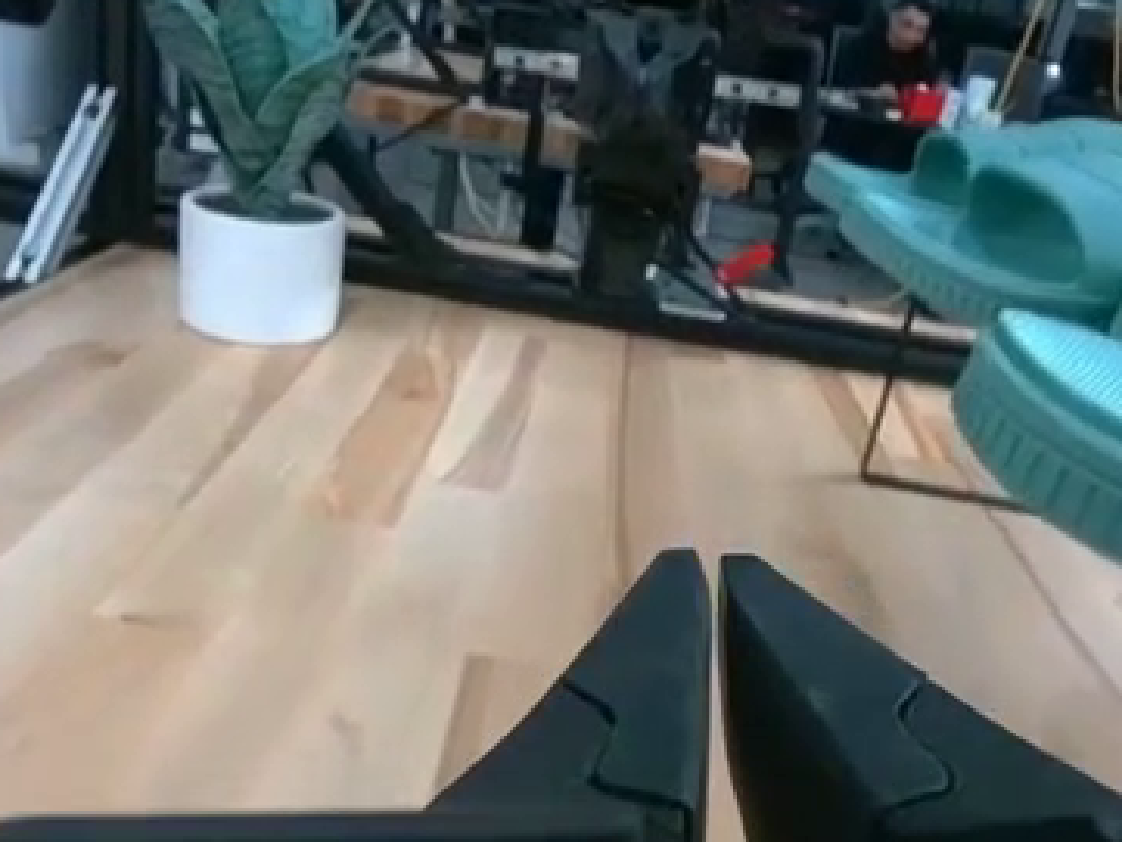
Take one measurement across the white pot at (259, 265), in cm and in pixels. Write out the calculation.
Real span ~ 9.0 cm
Edge pixels: (182, 260), (339, 276)
Apparent span = sqrt((339 - 182)**2 + (276 - 260)**2) = 158 px
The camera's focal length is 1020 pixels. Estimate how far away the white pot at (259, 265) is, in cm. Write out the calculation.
Distance from the camera = focal length * real span / apparent span = 1020 * 9.0 / 158 = 58.1 cm
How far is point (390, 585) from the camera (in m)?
0.406
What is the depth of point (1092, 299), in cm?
32.7
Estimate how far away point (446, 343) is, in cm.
66.7
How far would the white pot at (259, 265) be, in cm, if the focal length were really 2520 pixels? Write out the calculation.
Distance from the camera = focal length * real span / apparent span = 2520 * 9.0 / 158 = 143.5 cm
